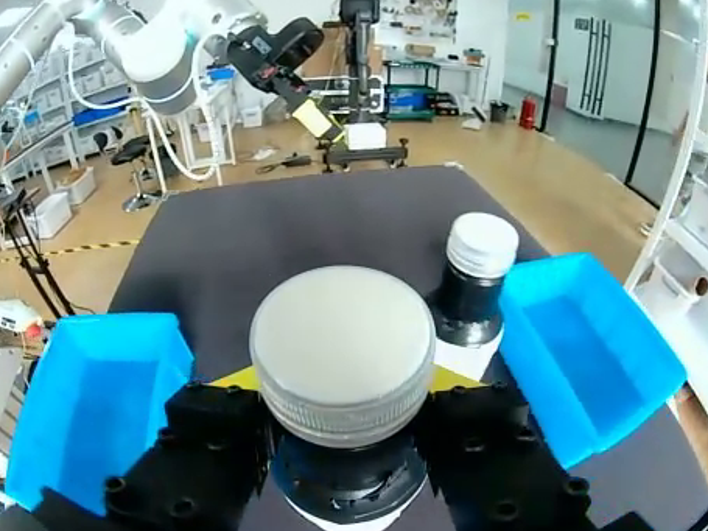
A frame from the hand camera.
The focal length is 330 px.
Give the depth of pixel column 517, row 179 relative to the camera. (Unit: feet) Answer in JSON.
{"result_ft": 8.0}
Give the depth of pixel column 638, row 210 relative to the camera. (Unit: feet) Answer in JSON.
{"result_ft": 6.9}
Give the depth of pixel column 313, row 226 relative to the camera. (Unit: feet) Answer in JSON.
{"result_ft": 1.8}
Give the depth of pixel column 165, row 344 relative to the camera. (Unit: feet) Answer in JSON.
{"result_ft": 0.8}
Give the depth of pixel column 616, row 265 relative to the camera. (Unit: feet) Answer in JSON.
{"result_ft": 5.2}
